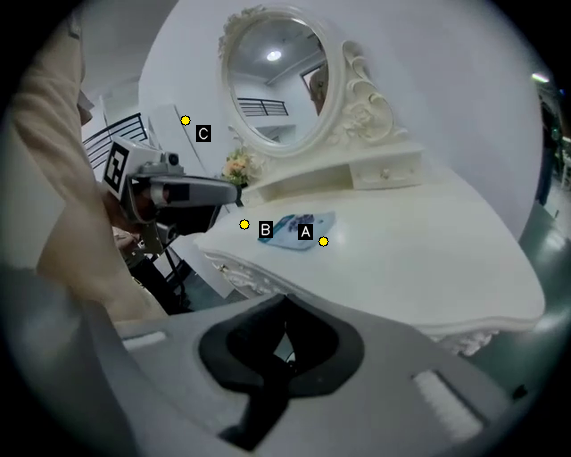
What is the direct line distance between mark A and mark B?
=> I get 0.347 metres.
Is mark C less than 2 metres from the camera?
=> yes
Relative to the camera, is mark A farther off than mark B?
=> no
